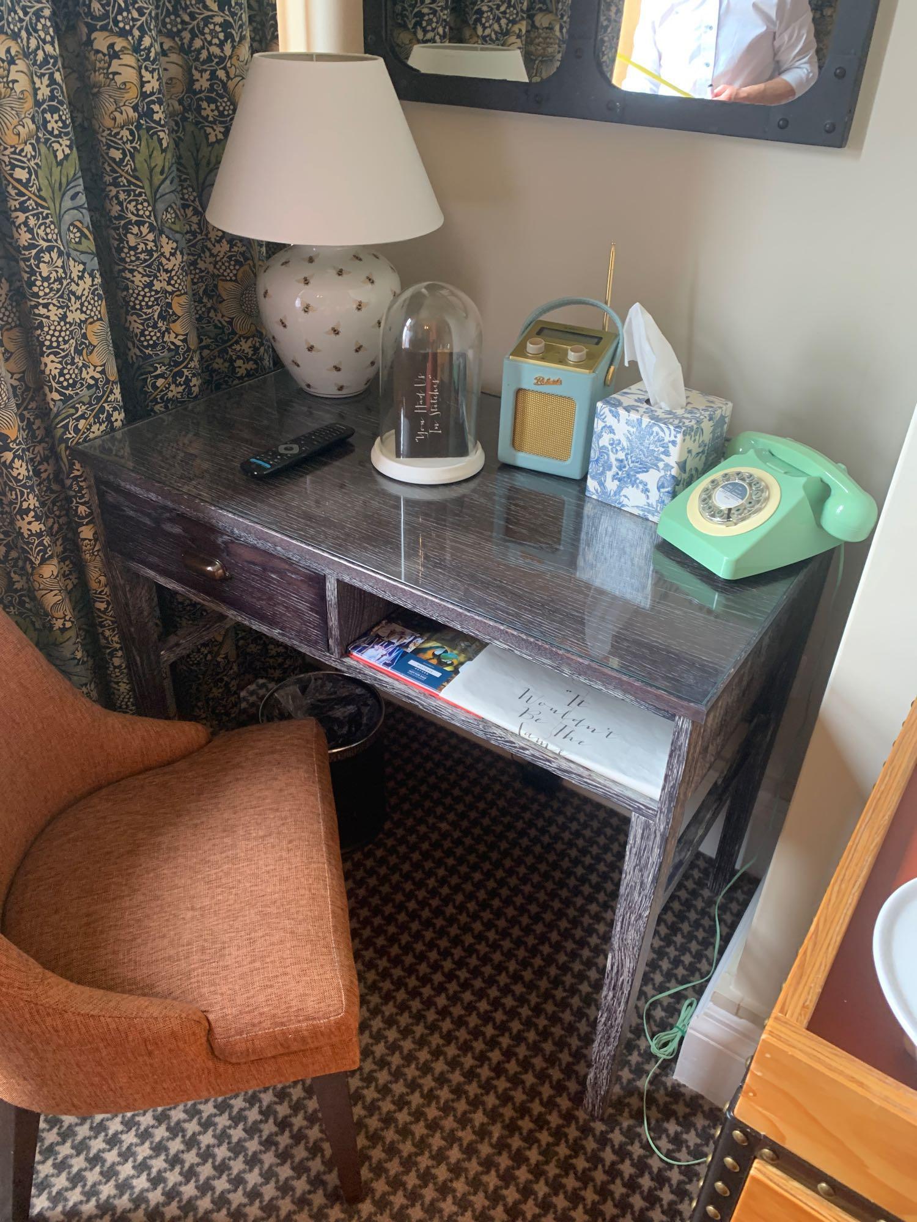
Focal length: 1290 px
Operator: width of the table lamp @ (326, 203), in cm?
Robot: The width across the table lamp @ (326, 203) works out to 29 centimetres.
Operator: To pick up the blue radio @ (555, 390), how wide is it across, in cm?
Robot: The blue radio @ (555, 390) is approximately 13 centimetres in width.
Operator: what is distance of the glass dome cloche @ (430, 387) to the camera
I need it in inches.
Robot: Measured from the camera, the glass dome cloche @ (430, 387) is 66 inches away.
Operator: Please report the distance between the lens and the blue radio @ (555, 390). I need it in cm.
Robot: The blue radio @ (555, 390) sits 166 centimetres from the camera.
